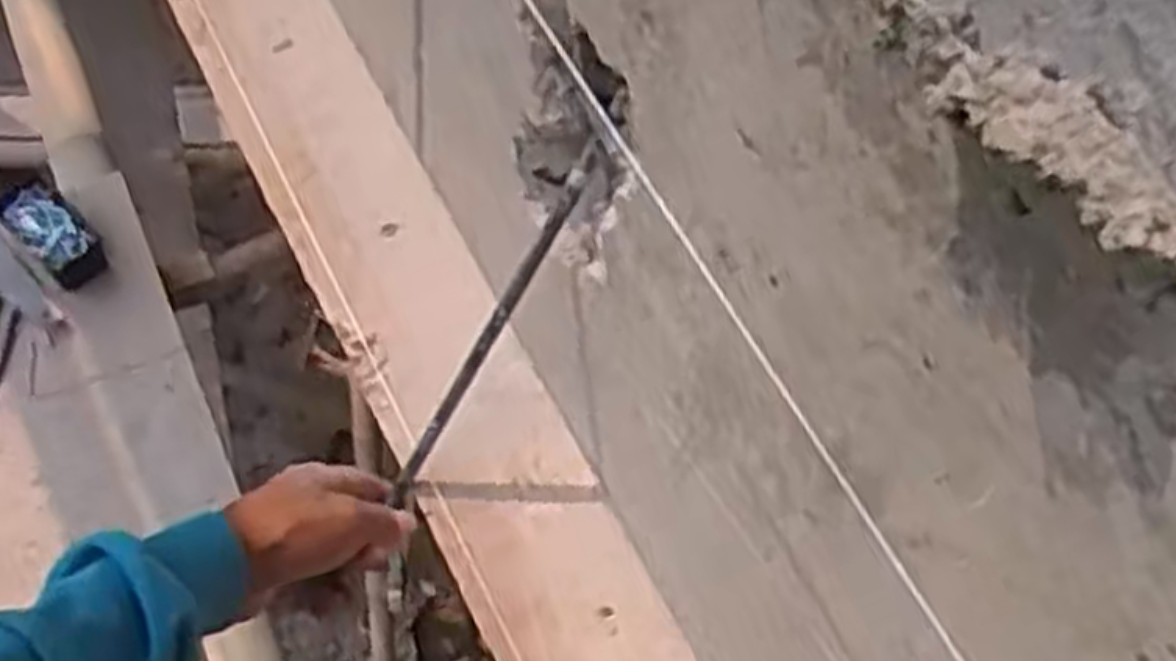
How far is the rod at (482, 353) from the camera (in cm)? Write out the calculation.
Edge pixels: (583, 175), (396, 507)
Real size ≈ 19.1 cm
Size in pixels = sqrt((583 - 396)^2 + (507 - 175)^2) = 381 px
Focal length ≈ 1250 px
Depth = focal length * real size / size in pixels = 1250 * 19.1 / 381 = 62.7 cm
